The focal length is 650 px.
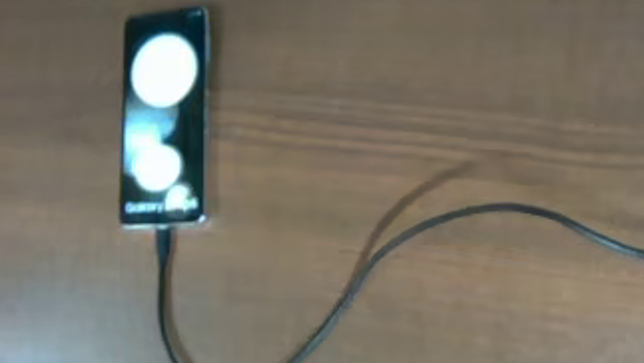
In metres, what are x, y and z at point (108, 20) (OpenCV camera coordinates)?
(-0.168, -0.127, 0.547)

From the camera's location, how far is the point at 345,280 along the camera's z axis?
43.8 centimetres

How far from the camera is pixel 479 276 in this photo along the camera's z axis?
16.04 inches

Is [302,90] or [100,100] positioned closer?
[302,90]

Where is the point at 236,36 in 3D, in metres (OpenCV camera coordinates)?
(-0.062, -0.108, 0.503)

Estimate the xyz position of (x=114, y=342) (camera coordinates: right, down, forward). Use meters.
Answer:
(-0.151, 0.119, 0.491)

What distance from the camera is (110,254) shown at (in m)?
0.506

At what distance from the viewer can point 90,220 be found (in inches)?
20.37

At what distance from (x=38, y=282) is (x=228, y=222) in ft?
0.543

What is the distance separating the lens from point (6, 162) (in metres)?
0.555

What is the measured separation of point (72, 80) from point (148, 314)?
201mm

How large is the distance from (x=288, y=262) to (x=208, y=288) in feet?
0.209

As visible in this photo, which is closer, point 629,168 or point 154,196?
point 629,168

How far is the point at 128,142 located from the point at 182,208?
0.071 metres

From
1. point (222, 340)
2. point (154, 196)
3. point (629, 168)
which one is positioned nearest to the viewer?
point (629, 168)

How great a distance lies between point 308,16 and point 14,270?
0.303 meters

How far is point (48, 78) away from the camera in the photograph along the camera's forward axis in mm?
557

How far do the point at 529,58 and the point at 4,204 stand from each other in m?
0.422

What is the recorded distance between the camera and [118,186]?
515mm

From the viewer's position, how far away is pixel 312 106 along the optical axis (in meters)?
0.471

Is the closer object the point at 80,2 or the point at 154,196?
the point at 154,196

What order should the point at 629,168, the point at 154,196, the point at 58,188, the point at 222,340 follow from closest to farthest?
the point at 629,168 < the point at 222,340 < the point at 154,196 < the point at 58,188

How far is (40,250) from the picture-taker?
1.733 ft
